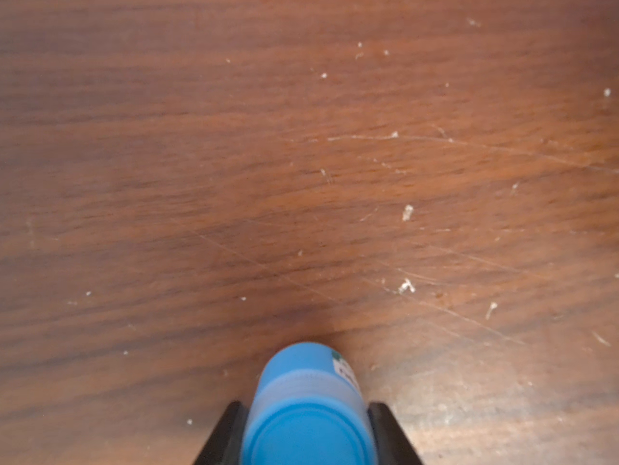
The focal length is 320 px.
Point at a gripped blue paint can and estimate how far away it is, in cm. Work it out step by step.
Pixel: (309, 437)
Edges: (248, 415), (367, 415)
Size in the image = 367 - 248 = 119 px
Real size ≈ 2.9 cm
Distance = focal length · real size / size in the image = 320 · 2.9 / 119 = 7.8 cm
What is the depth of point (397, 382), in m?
0.112
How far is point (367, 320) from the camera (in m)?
0.111
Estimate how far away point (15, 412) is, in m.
0.112
